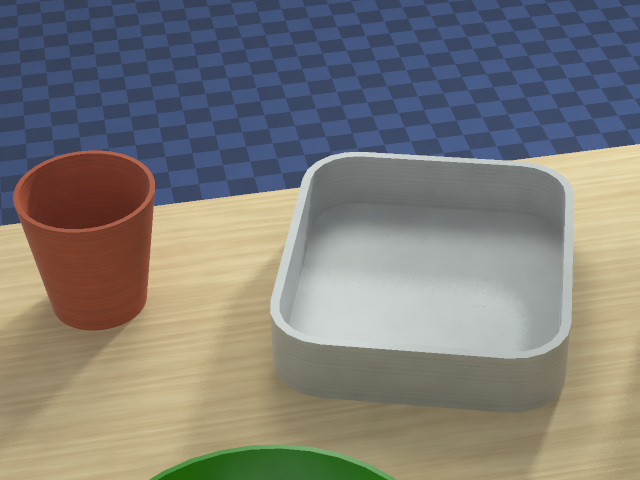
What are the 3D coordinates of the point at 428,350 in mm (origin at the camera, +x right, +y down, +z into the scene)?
(59, 60, 847)

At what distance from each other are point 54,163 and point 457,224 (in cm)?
25.8

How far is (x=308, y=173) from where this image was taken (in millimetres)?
984

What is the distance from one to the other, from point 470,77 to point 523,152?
222 millimetres

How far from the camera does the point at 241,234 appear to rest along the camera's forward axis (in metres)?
1.001

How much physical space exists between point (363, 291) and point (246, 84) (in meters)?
1.547

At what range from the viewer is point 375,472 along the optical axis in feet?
2.518

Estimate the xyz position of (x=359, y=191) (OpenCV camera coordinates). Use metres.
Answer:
(0.026, -0.031, 1.014)

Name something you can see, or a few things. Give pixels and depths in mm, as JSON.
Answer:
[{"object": "cup", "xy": [96, 258], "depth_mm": 886}]

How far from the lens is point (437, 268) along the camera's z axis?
0.963m

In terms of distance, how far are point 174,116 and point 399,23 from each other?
44.8cm

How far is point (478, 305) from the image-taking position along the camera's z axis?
3.064ft

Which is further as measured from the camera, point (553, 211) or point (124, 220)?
point (553, 211)

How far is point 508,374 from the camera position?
0.847 meters

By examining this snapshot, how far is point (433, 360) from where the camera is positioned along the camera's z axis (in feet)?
2.784

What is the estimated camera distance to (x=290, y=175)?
2.259 m

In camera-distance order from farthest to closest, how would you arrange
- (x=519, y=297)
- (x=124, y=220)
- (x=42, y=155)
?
(x=42, y=155) > (x=519, y=297) > (x=124, y=220)

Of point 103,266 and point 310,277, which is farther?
point 310,277
